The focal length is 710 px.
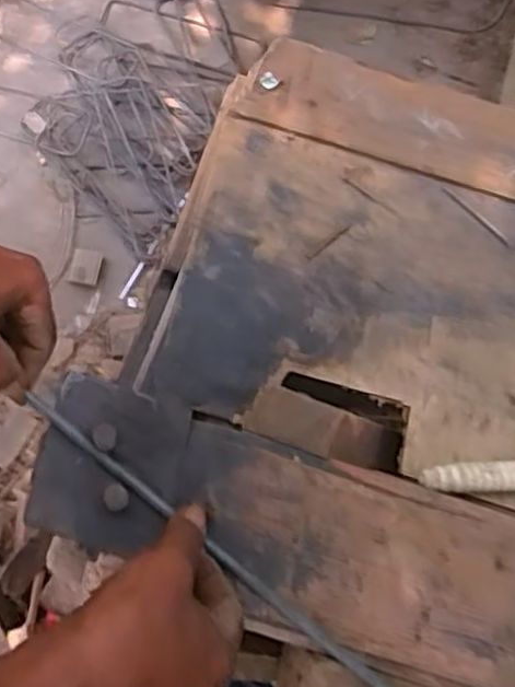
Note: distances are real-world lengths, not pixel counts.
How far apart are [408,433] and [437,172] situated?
21.3cm

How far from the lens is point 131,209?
1295 millimetres

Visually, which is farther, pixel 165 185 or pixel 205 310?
pixel 165 185

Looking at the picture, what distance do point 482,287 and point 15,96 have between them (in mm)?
997

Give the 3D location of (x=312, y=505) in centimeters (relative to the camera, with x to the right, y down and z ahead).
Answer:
(3.1, 10.0, 53.7)

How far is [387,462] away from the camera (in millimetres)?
611

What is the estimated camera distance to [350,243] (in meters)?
0.604

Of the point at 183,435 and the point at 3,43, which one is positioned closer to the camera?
the point at 183,435

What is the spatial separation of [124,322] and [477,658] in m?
0.843

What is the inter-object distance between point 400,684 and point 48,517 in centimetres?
24.4

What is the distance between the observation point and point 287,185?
596mm

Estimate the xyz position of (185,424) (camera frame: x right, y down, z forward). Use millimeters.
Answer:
(-52, 51, 514)

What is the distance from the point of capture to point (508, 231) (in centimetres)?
64.1

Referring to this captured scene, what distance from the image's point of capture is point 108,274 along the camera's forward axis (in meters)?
1.290

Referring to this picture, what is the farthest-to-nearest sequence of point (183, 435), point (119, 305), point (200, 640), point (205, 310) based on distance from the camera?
point (119, 305) > point (205, 310) > point (183, 435) > point (200, 640)

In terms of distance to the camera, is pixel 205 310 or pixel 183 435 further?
pixel 205 310

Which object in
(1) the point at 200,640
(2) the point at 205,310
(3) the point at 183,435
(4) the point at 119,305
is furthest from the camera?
(4) the point at 119,305

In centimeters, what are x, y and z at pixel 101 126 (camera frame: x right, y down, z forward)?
(-29.1, -40.7, 127.7)

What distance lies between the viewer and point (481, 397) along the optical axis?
621 mm

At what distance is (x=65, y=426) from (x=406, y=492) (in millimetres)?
240

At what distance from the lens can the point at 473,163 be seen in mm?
633

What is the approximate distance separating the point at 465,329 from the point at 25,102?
0.991m

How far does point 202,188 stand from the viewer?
0.586 m
